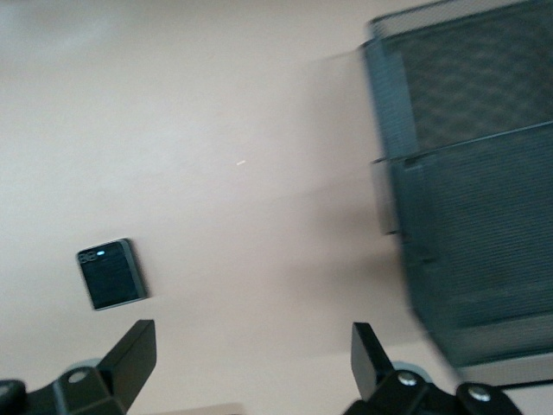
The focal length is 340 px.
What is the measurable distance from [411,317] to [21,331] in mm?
535

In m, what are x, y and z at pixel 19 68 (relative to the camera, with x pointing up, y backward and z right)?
(0.181, -0.427, -0.334)

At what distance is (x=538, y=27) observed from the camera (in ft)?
1.210

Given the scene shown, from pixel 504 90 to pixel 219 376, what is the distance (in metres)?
0.501

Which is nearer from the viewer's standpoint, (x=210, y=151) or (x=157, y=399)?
(x=210, y=151)

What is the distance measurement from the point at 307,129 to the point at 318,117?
19 mm

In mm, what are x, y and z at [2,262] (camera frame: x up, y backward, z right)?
(-74, -460, -384)

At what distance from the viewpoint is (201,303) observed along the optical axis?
441mm

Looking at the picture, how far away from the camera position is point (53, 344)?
0.467m

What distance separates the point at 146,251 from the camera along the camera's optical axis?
440 mm

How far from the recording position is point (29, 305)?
0.464 meters

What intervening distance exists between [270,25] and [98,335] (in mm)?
466

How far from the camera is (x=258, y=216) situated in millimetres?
421

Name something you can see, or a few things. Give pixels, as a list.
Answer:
- mesh rack (466,207)

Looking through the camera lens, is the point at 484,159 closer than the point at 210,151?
Yes

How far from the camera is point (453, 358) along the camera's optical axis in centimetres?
29.9

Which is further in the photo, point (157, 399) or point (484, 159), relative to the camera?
point (157, 399)

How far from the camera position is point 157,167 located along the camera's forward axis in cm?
42.6
